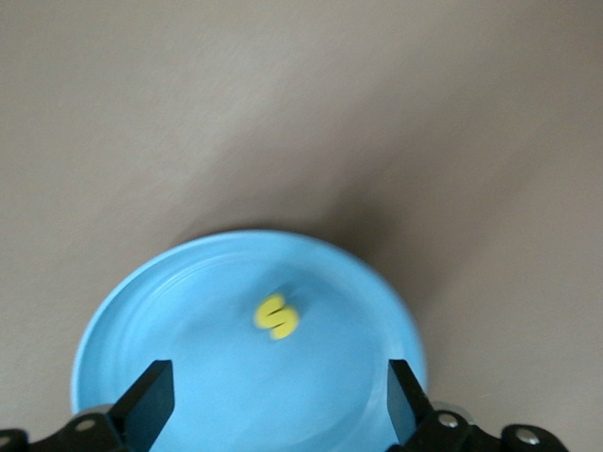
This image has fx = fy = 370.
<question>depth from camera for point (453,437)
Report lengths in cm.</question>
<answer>Around 9.7 centimeters</answer>
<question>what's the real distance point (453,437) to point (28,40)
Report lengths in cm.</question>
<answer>Around 24.9 centimeters</answer>
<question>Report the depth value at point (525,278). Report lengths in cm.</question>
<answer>Around 23.4 centimeters</answer>
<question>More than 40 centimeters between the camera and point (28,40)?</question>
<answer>No</answer>
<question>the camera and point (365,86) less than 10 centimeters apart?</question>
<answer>No</answer>
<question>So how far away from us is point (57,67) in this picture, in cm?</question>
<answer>Around 18.6 centimeters</answer>
